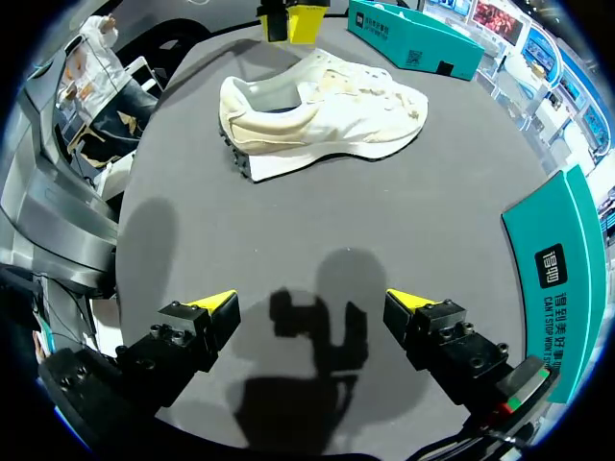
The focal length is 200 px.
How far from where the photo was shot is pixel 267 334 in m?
0.18

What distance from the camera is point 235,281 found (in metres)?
0.20

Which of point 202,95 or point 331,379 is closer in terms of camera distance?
point 331,379

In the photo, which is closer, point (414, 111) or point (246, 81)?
point (414, 111)

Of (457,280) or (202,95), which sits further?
(202,95)

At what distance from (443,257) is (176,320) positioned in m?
0.25

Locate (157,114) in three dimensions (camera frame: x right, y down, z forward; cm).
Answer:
(-37.0, -25.5, 33.1)

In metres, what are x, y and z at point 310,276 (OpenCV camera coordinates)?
(-0.001, 0.056, 0.203)

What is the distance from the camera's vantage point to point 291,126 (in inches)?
7.45

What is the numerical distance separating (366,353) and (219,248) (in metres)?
0.20

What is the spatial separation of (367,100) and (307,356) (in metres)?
0.28

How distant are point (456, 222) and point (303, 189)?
20.5cm

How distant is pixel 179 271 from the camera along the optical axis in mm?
206

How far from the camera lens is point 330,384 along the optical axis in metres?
0.16

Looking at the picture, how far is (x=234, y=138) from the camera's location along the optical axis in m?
0.20

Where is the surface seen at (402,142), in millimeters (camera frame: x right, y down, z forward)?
(122, -106, 241)

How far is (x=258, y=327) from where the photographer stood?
0.18 metres

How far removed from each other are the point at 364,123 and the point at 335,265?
6.38 inches

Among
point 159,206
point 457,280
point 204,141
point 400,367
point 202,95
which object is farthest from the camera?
point 202,95

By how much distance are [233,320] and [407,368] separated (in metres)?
0.19

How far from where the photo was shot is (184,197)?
0.24 m

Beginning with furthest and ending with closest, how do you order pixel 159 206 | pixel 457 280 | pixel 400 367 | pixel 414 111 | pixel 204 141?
pixel 204 141 > pixel 159 206 > pixel 414 111 > pixel 457 280 > pixel 400 367

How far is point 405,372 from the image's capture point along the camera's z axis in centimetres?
15.8
